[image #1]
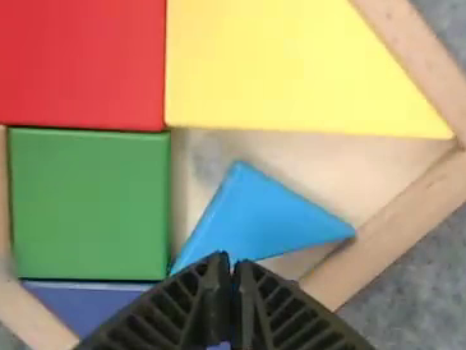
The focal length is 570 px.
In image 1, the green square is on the left.
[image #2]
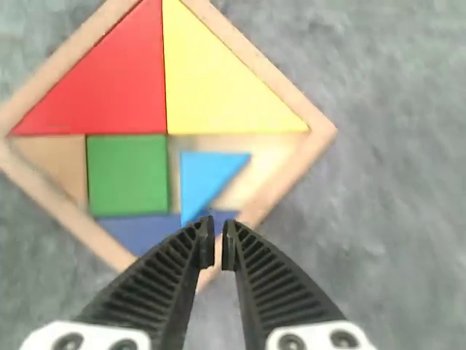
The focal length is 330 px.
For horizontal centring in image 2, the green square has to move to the right.
